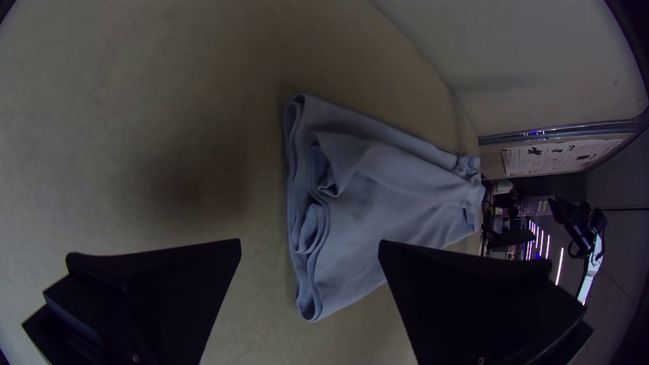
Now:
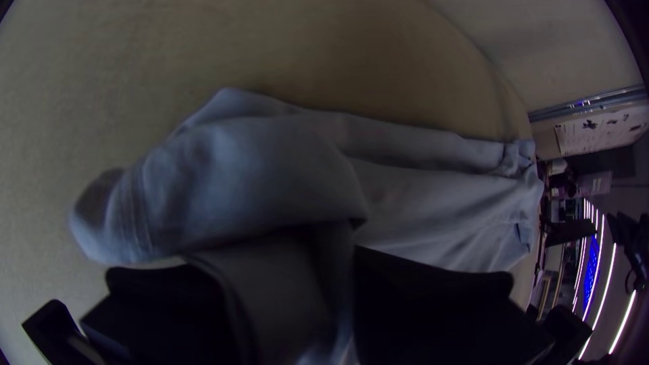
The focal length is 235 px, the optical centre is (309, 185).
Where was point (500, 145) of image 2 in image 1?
[455, 157]
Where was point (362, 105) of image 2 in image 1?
[395, 125]
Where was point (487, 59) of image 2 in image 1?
[451, 97]
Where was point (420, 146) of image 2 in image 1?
[418, 150]
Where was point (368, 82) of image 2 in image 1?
[397, 113]
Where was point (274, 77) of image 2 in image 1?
[368, 103]
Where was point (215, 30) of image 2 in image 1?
[344, 67]
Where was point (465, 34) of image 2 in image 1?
[439, 78]
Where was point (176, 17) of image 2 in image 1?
[325, 50]
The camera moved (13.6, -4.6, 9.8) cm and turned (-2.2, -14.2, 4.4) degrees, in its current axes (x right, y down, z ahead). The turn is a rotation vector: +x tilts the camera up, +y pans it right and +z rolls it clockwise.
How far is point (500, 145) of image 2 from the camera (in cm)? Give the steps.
In image 1: (455, 157)
Lens distortion: too large to triangulate
Depth ≈ 23.9 cm
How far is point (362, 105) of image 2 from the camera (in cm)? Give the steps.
In image 1: (395, 125)
Lens distortion: too large to triangulate
Depth ≈ 14.7 cm
